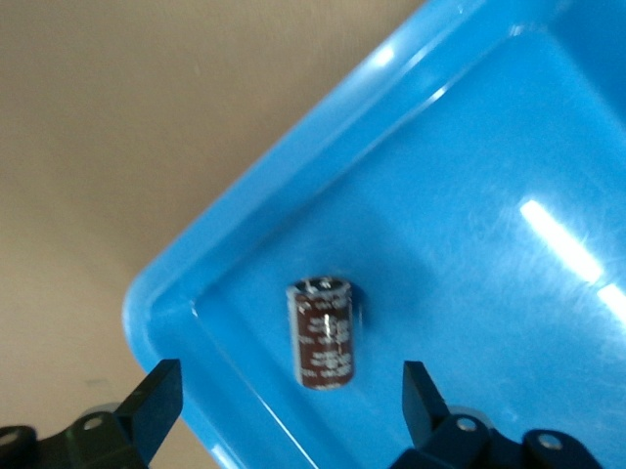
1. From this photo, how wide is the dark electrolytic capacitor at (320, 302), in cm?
Around 2.7 cm, I'd say.
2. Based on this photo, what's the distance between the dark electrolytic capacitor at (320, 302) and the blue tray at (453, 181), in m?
Roughly 0.079 m.
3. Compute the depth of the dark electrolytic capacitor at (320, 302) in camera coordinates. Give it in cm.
It's about 16.5 cm away.
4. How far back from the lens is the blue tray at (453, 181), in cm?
Estimated at 16.6 cm.
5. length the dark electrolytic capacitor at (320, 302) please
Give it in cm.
It comes to about 5.1 cm.
